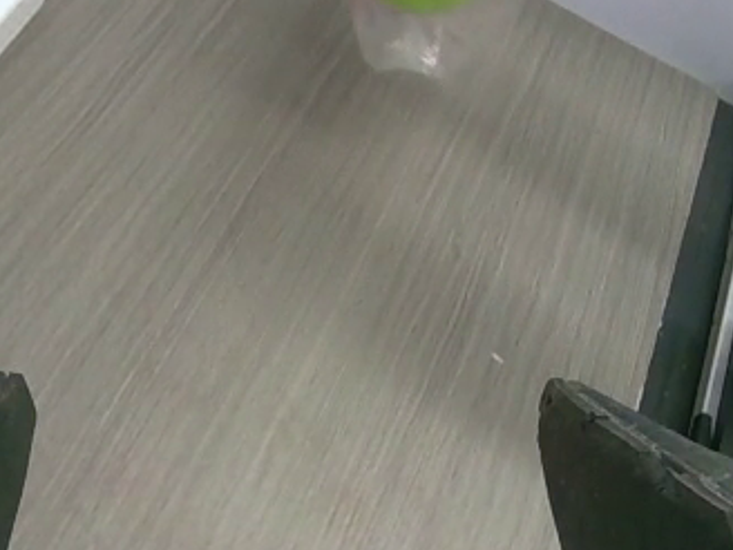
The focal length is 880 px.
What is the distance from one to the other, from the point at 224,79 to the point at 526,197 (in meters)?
0.229

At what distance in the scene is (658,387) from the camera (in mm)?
591

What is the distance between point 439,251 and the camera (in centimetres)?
58.6

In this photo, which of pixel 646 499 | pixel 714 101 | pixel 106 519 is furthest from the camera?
pixel 714 101

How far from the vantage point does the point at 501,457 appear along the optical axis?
523 millimetres

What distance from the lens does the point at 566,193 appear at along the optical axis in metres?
0.650

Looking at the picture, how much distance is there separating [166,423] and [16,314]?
0.341 feet

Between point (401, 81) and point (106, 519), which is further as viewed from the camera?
point (401, 81)

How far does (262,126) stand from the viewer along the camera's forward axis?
0.595 m

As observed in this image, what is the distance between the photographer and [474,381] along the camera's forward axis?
54.3 cm

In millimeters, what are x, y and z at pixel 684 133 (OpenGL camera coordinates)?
(254, 114, -724)

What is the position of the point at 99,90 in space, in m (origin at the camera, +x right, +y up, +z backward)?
(-0.177, 0.122, -0.568)

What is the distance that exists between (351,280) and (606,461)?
0.437m

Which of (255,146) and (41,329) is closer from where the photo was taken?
(41,329)

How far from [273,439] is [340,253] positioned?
0.135 meters

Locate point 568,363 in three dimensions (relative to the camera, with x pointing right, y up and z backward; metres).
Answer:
(0.128, -0.057, -0.572)

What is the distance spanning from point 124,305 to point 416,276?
0.615 feet

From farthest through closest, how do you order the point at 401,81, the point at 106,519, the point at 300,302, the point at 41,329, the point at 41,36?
the point at 401,81
the point at 41,36
the point at 300,302
the point at 41,329
the point at 106,519

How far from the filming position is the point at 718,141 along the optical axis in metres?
0.744

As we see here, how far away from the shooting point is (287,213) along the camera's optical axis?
565 millimetres

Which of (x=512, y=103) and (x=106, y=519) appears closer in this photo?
(x=106, y=519)

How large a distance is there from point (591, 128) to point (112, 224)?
0.378 metres

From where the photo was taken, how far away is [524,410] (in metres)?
0.544
